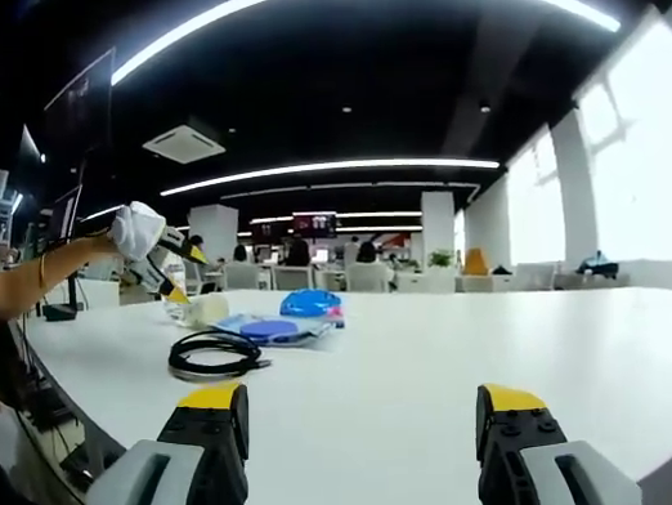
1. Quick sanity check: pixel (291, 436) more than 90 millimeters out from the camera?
Yes.
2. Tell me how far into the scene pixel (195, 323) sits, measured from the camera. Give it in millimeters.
About 483 millimeters.
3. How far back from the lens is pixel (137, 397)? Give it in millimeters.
About 184 millimeters.
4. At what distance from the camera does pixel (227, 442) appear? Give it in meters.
About 0.065 meters.
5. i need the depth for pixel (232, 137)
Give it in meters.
About 3.602 meters.
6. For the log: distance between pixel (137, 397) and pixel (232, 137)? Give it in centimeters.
About 411.9 centimeters.
